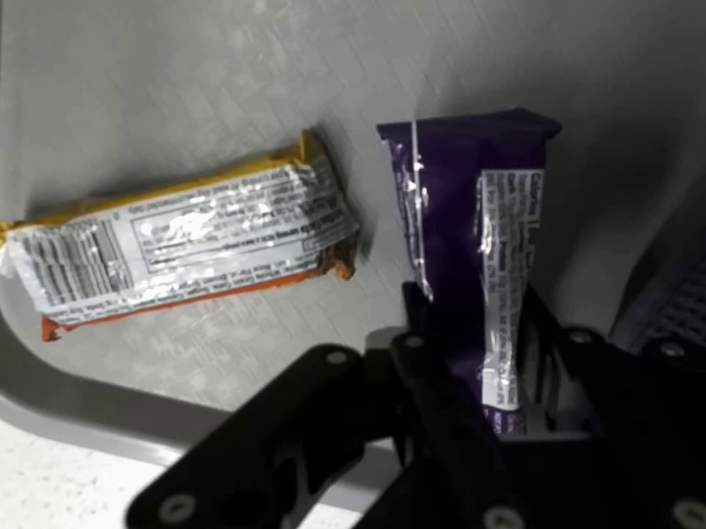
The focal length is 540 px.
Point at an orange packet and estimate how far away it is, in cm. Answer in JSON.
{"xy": [188, 239], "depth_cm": 16.8}
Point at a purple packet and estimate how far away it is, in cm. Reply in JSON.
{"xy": [453, 198], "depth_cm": 14.0}
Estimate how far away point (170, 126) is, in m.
0.186
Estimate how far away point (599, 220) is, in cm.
18.5
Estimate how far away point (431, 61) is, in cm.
17.5
